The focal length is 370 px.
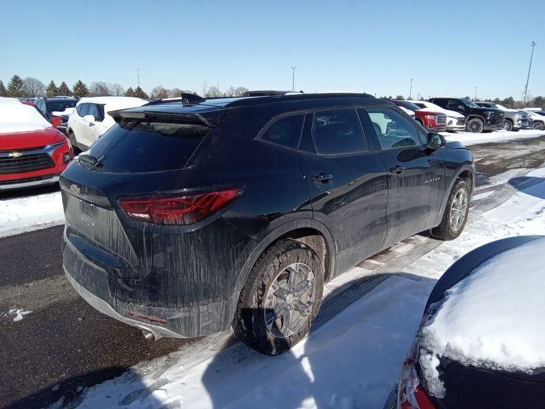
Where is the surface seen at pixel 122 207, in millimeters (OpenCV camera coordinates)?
(-898, 18, 2250)

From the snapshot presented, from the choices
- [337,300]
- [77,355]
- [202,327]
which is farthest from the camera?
[337,300]

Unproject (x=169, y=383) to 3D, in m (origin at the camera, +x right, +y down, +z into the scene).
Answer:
(-0.69, 1.20, 2.51)

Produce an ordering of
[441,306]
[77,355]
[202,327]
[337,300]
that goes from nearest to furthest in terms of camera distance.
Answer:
1. [441,306]
2. [202,327]
3. [77,355]
4. [337,300]

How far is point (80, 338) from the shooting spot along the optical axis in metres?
3.03

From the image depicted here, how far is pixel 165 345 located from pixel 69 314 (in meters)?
1.06

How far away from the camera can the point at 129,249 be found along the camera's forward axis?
226 centimetres

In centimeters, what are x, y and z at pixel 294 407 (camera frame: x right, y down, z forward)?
(13, 122, 225)

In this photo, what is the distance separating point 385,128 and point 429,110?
55.5 feet

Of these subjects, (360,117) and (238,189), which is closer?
(238,189)

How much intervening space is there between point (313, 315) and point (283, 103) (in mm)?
1699

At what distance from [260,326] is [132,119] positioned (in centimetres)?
185

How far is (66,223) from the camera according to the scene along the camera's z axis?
295cm

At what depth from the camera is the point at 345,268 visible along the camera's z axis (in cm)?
331

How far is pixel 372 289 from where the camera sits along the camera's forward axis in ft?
12.0

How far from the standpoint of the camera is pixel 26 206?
6.43 meters

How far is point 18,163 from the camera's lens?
6.90m

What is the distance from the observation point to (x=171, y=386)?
2.47m

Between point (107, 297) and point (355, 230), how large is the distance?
201cm

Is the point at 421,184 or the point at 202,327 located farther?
the point at 421,184

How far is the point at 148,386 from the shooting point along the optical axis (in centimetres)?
250

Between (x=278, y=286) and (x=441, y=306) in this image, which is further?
(x=278, y=286)

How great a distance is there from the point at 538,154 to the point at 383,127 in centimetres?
1301
